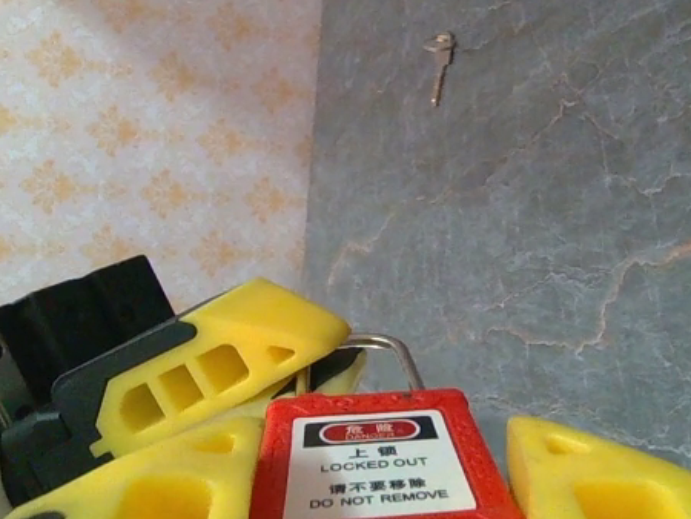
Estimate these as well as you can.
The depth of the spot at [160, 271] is 757 mm.
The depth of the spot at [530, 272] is 332 mm.
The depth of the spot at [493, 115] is 364 mm.
